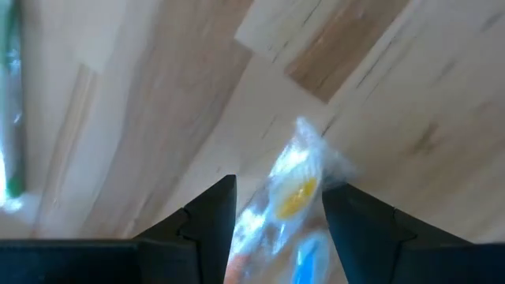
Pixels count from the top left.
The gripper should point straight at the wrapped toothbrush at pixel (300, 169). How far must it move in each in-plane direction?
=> right 1.1 cm; up 0.5 cm
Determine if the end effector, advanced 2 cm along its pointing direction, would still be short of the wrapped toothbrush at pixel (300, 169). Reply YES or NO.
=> NO
